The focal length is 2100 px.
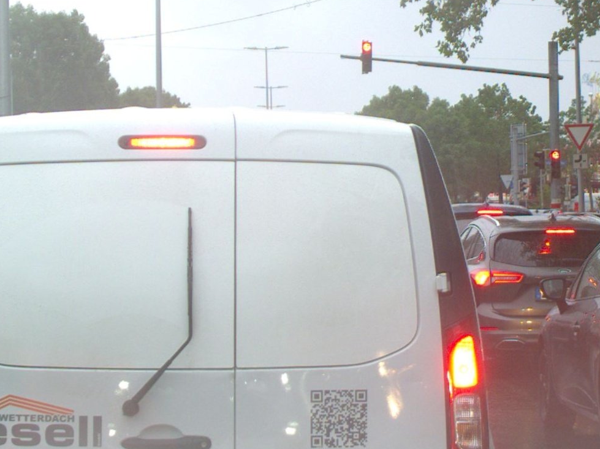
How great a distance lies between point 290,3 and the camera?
548 cm

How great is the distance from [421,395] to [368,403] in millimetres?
143

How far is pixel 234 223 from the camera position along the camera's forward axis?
5.50 m

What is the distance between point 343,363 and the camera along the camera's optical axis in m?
5.51

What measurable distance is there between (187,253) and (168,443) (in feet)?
1.62

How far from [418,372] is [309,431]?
0.33m

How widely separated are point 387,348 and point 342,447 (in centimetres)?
28

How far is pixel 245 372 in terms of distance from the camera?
216 inches

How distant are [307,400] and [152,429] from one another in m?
0.41

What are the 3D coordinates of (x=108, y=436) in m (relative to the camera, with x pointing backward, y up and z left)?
(-5.49, -0.55, 0.50)

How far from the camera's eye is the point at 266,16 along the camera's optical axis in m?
5.48

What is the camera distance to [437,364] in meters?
5.51

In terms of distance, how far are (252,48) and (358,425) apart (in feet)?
3.35

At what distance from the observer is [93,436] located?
216 inches

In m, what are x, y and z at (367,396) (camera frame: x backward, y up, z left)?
(-5.52, -0.45, -0.18)

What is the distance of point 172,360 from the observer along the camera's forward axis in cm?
547

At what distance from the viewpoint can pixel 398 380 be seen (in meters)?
5.53

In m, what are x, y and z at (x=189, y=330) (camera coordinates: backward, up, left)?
(-5.49, -0.28, 0.29)
